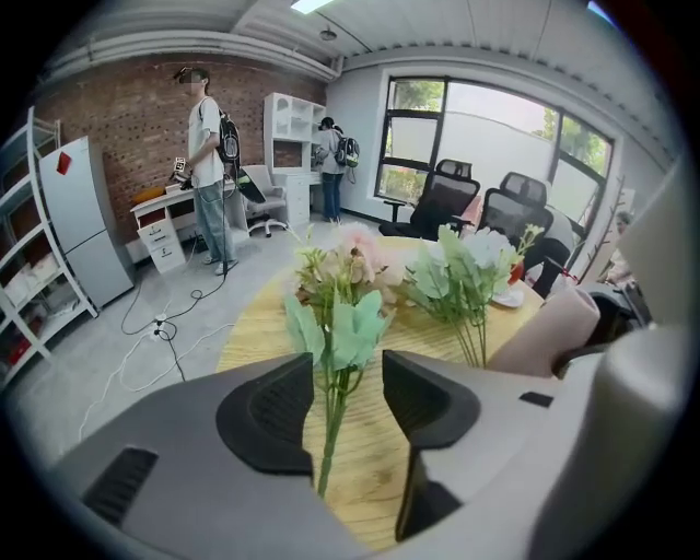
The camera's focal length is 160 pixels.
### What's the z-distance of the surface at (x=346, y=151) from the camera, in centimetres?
197.2 centimetres

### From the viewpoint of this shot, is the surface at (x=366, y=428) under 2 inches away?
no

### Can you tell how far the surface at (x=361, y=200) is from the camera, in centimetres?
278.9 centimetres

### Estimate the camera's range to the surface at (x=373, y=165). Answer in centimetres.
243.8 centimetres

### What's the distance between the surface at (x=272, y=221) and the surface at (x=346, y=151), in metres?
1.409 metres

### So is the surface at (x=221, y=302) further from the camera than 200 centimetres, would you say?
no

